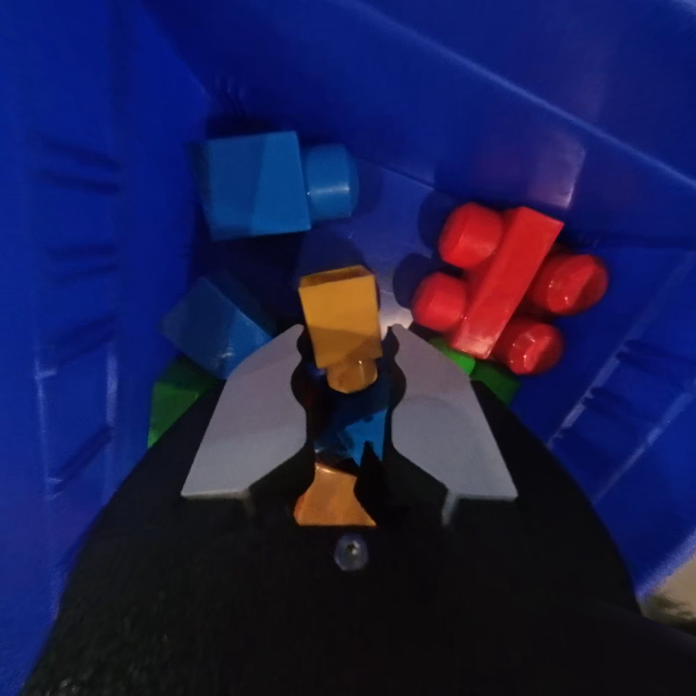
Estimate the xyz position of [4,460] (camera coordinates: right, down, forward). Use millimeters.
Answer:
(-87, 29, 74)

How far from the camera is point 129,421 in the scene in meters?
0.121

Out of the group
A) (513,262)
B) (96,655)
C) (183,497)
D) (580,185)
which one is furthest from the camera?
(513,262)

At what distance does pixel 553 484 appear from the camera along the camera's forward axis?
6.4 centimetres

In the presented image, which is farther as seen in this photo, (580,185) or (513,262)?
(513,262)

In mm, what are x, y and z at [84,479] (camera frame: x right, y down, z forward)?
(-95, 47, 105)

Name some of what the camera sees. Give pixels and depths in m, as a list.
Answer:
- yellow one-stud block (340, 320): 0.124 m
- blue bin (94, 188): 0.076 m
- blue one-stud block (264, 184): 0.103 m

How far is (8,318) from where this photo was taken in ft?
0.215

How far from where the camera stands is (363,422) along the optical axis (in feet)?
0.479

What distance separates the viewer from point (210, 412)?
0.266ft

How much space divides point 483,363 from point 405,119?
0.119 metres

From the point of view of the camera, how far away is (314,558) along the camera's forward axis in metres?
0.049

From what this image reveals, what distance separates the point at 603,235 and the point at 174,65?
0.553ft

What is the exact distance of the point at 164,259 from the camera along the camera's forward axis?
0.115 m

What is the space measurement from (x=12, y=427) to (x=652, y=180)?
17.8 cm

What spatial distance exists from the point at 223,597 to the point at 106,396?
0.092 meters

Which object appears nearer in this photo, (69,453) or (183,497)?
(183,497)

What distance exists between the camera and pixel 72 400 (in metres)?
0.090
